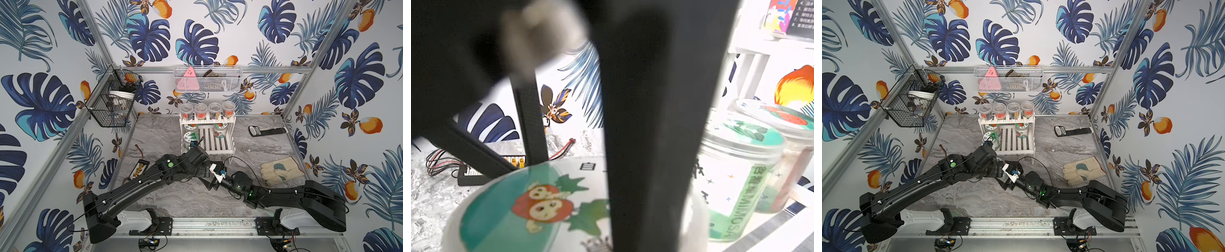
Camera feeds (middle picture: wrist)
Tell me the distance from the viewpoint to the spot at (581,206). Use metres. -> 0.079 m or so.
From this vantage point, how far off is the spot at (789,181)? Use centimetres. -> The spot at (789,181) sits about 27.8 cm away.
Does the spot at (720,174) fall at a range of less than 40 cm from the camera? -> Yes.
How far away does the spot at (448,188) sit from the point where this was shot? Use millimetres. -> 410 mm, roughly.
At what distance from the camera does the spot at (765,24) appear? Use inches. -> Estimated at 10.6 in.
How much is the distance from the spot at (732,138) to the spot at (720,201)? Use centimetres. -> The distance is about 4.8 cm.
